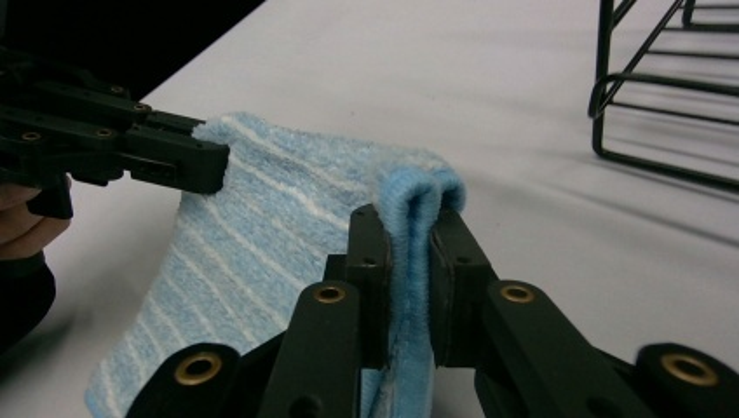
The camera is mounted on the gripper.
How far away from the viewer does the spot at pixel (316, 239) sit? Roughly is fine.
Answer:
13 cm or so.
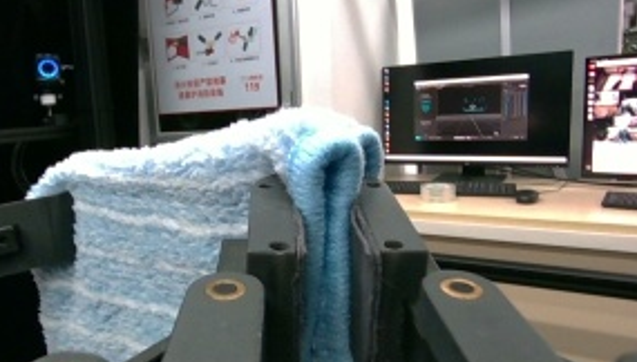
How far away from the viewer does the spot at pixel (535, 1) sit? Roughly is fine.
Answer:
173 cm or so.
